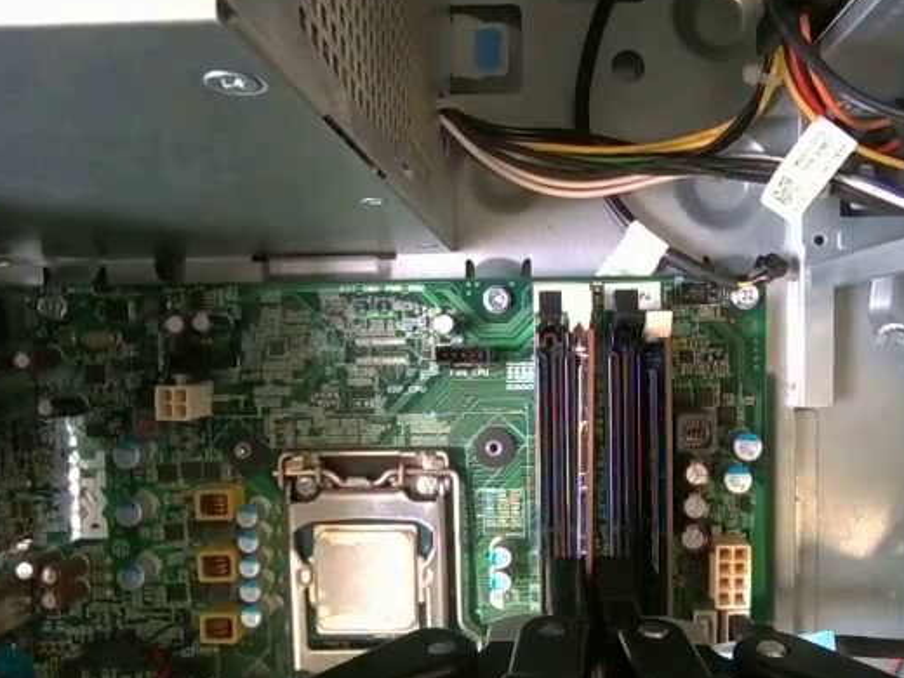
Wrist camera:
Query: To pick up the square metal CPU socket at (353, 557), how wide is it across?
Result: Approximately 3.1 centimetres
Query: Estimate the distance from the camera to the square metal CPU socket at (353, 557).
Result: Approximately 20.0 centimetres
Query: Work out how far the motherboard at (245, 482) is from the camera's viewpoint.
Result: Approximately 20.3 centimetres
